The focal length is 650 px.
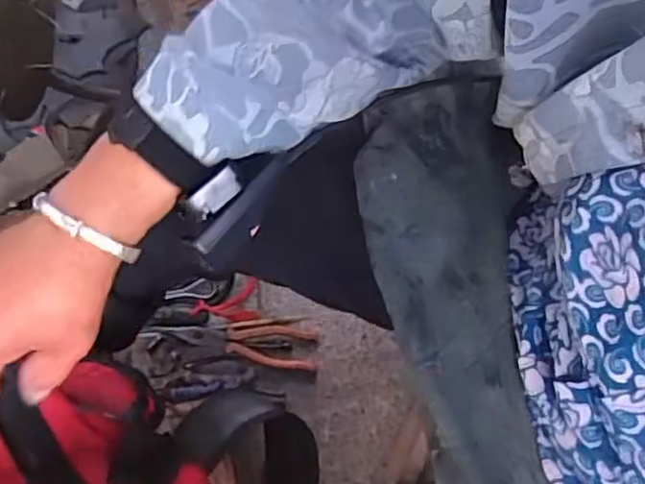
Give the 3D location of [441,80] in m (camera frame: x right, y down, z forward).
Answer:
(0.074, -0.100, 0.403)

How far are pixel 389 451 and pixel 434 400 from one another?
43.0 centimetres

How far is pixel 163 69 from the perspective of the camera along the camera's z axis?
33.3 centimetres

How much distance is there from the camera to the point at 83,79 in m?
0.88

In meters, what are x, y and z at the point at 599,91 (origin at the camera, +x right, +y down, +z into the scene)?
(0.109, -0.059, 0.257)

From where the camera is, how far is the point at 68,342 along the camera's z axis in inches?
13.65

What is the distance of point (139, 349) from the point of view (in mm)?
763

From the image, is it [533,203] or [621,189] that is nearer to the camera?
[621,189]

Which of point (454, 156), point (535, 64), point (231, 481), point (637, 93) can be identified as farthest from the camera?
point (231, 481)

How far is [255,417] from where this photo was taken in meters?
0.66

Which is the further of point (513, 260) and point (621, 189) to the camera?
point (513, 260)

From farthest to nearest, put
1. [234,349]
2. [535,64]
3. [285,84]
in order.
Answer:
[234,349] → [285,84] → [535,64]

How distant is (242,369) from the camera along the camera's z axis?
766 millimetres

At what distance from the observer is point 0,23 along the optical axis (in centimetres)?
40.9

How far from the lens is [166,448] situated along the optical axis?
499 millimetres

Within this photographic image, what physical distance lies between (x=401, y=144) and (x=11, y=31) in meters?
0.26

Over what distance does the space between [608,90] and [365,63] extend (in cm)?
12.1

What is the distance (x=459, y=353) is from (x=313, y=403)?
1.384ft

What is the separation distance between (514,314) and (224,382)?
455mm

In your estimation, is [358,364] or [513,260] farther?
[358,364]

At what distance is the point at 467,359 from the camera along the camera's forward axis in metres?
0.37

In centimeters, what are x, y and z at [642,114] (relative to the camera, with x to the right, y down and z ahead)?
(12.0, -4.8, 24.5)

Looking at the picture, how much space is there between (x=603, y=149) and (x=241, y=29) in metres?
0.17
